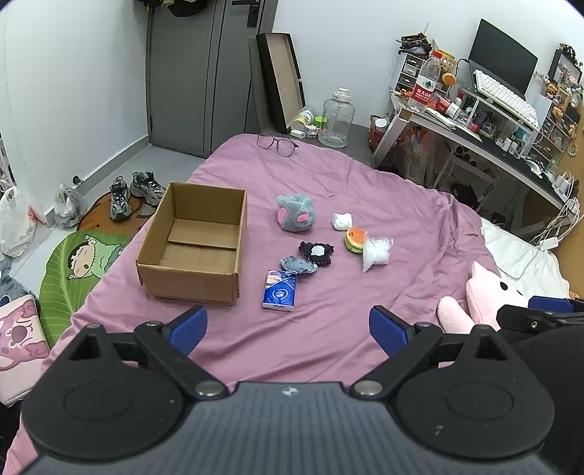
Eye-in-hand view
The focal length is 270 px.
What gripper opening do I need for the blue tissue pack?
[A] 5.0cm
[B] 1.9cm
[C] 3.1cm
[A] 5.0cm
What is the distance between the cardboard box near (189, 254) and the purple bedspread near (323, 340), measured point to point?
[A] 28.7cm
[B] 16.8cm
[A] 28.7cm
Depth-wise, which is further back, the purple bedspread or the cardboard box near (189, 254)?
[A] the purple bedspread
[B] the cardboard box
[B] the cardboard box
